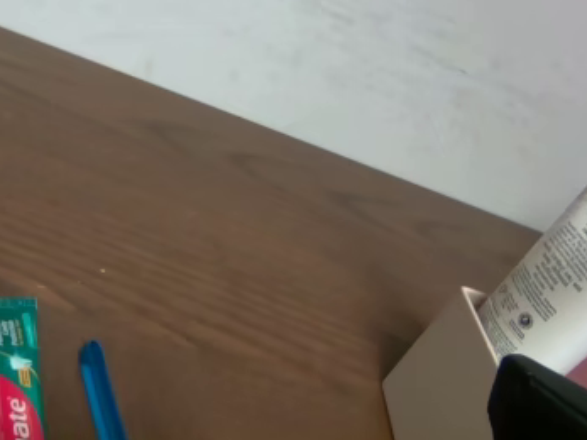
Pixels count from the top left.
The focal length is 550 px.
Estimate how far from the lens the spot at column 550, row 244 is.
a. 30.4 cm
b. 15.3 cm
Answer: a. 30.4 cm
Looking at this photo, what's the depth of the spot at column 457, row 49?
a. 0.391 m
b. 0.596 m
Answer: b. 0.596 m
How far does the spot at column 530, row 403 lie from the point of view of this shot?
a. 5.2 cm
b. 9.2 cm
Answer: b. 9.2 cm
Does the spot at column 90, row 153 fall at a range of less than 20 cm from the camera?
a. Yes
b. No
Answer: b. No
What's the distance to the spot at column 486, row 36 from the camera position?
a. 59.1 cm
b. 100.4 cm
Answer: a. 59.1 cm
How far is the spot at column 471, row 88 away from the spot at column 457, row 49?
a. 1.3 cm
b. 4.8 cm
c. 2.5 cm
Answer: b. 4.8 cm
